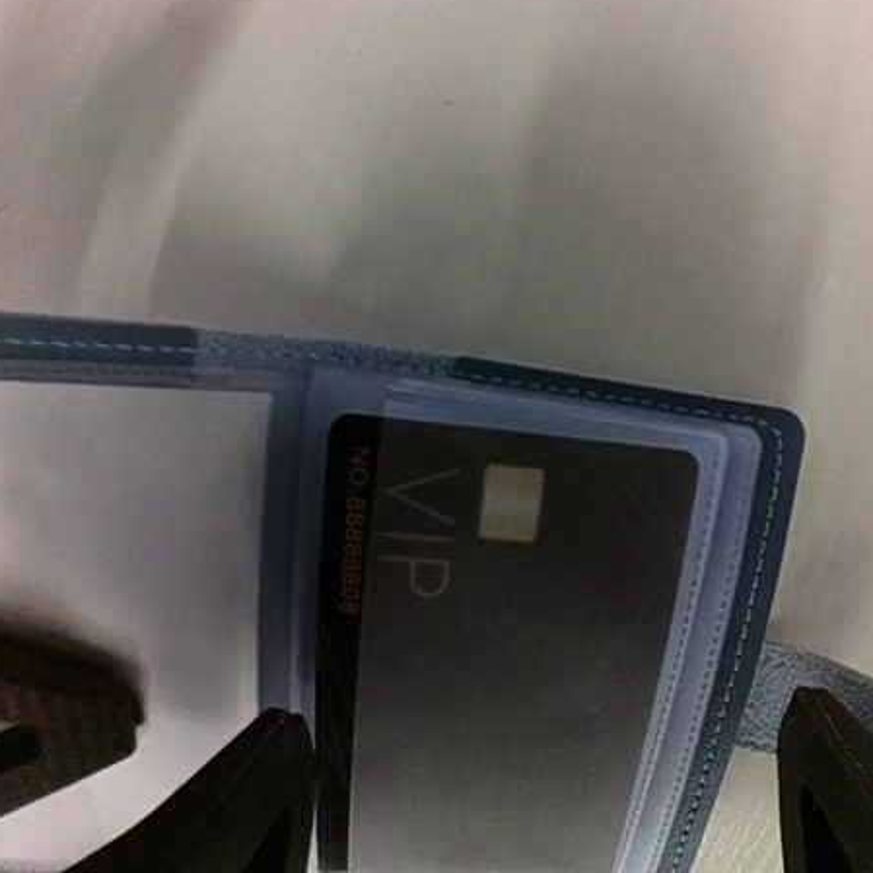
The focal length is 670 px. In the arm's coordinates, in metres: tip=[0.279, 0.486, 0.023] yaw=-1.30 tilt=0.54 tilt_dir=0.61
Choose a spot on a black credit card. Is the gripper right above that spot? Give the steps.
Black credit card: pixel (512, 660)
Where the gripper would land: (542, 722)
Offset right in the picture ≈ -0.004 m
Offset up in the picture ≈ 0.012 m
Picture right, in the arm's axes = (cos(yaw), sin(yaw)) = (cos(-1.30), sin(-1.30)) = (0.267, -0.964)
Picture up, in the arm's axes = (-sin(yaw), cos(yaw)) = (0.964, 0.267)
Move = offset right × picture right + offset up × picture up = -0.004 × (0.267, -0.964) + 0.012 × (0.964, 0.267) = (0.011, 0.007) m
New position = tip + move = (0.279, 0.486) + (0.011, 0.007) = (0.290, 0.493) m
Length of the move = √(0.011² + 0.007²) = 0.013 m
Lined up (within 0.02 m)? 0.013 < 0.02, so yes
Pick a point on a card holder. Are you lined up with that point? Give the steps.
Card holder: pixel (755, 525)
Where the gripper would land: (542, 722)
Offset right in the picture ≈ 0.035 m
Offset up in the picture ≈ 0.032 m
Picture right, in the arm's axes = (cos(yaw), sin(yaw)) = (cos(-1.30), sin(-1.30)) = (0.267, -0.964)
Picture up, in the arm's axes = (-sin(yaw), cos(yaw)) = (0.964, 0.267)
Move = offset right × picture right + offset up × picture up = 0.035 × (0.267, -0.964) + 0.032 × (0.964, 0.267) = (0.040, -0.025) m
New position = tip + move = (0.279, 0.486) + (0.040, -0.025) = (0.319, 0.461) m
Length of the move = √(0.040² + (-0.025)²) = 0.047 m
Lined up (within 0.02 m)? 0.047 ≥ 0.02, so no
